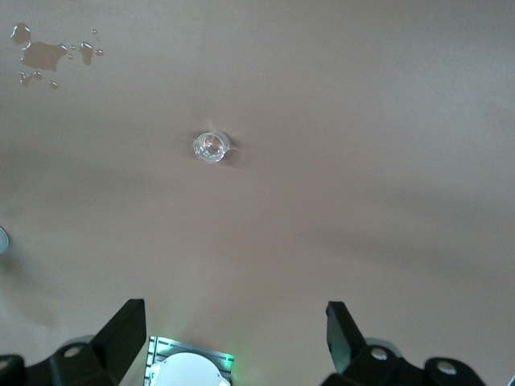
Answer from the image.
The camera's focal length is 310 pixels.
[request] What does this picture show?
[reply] A gripper's two dark fingers reach in over a plain surface with a small clear round object, a patch of spilled liquid and two partly visible items at the edges.
[request] Hey, is the hand aimed at the cup near (211, 146) to within about 5 cm?
[reply] No.
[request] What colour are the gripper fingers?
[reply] The gripper fingers are black.
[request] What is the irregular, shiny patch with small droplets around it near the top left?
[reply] Spilled liquid
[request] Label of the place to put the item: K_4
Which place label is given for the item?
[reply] K_4
